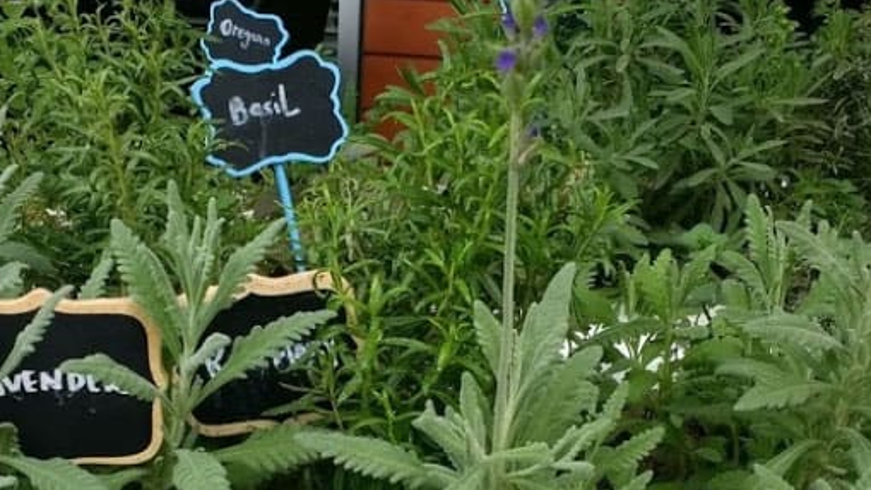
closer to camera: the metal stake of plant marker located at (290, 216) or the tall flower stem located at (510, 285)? tall flower stem
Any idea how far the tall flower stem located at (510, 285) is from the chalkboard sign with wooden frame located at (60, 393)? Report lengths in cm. 26
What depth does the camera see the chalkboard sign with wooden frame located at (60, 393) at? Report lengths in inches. 36
